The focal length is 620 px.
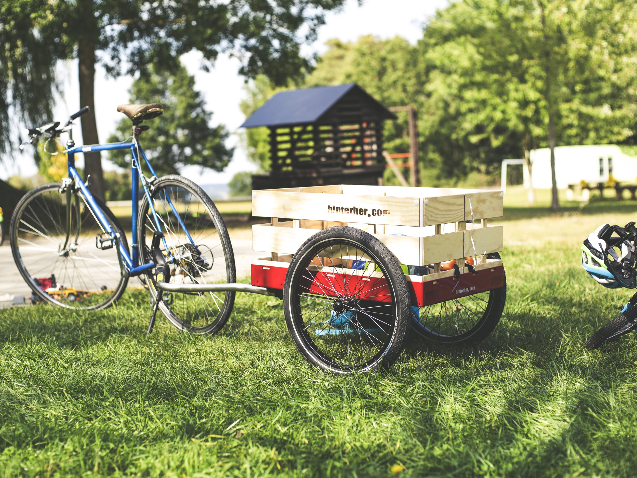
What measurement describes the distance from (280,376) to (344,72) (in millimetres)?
47219

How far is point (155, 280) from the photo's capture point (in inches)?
173

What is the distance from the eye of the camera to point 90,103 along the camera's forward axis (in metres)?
15.8

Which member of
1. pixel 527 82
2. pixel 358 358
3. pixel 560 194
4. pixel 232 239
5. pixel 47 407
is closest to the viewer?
pixel 47 407

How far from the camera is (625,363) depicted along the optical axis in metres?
3.41

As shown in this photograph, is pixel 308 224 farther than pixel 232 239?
No

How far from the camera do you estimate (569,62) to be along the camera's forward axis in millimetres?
18568

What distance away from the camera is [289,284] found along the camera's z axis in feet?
10.9

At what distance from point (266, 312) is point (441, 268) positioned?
1608 millimetres

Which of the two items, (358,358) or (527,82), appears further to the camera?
(527,82)

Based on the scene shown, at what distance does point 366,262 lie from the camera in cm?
334

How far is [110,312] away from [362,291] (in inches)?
95.8

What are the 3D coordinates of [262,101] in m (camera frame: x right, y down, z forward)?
(-5.12, -12.60, 57.26)

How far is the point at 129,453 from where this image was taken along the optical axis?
241cm

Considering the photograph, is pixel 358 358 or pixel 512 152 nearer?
pixel 358 358

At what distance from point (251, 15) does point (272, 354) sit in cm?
1348

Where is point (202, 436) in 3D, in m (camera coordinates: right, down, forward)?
(-0.48, 0.82, 2.58)

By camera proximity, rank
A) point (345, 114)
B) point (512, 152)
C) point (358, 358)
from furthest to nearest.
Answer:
point (512, 152) → point (345, 114) → point (358, 358)

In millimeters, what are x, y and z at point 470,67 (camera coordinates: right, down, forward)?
(4899, -5519, 20176)

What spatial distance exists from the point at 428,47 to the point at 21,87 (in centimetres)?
3246

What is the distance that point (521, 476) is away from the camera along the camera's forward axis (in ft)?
7.28

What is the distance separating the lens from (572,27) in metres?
18.0

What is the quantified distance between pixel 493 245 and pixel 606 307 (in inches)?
65.5
